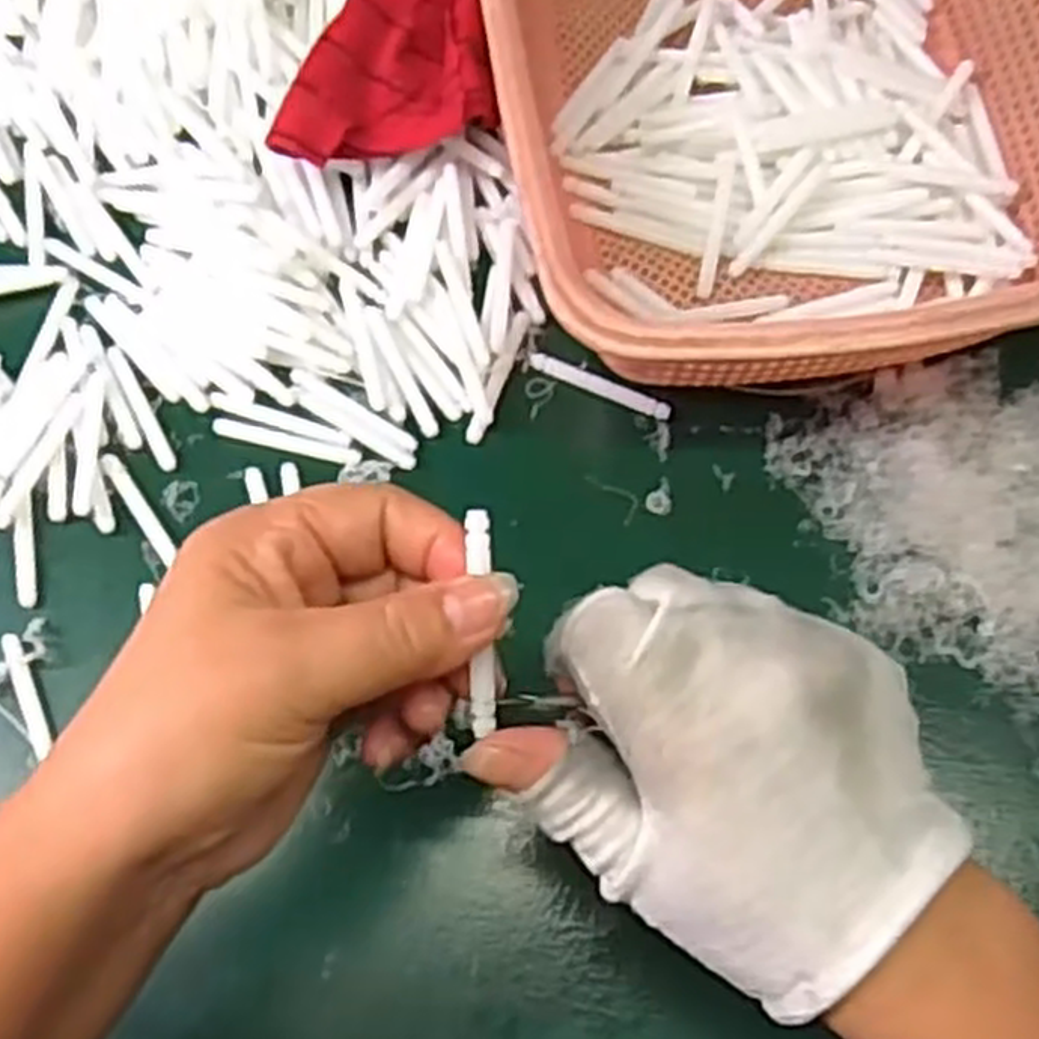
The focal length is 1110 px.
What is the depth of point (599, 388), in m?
0.436
